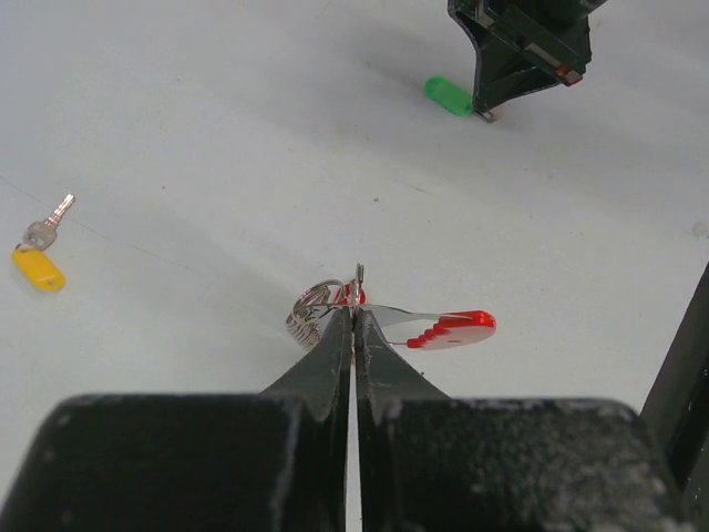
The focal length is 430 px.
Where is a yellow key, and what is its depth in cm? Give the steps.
Location: (33, 263)
Edge pixels: (18, 248), (58, 288)
Apparent span = sqrt((58 - 18)^2 + (288 - 248)^2) = 57 px
Real span: about 4.7 cm
Distance = focal length * real span / apparent span = 430 * 4.7 / 57 = 35.5 cm
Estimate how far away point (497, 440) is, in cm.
3.2
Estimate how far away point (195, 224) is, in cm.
36.0
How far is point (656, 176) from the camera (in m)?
0.351
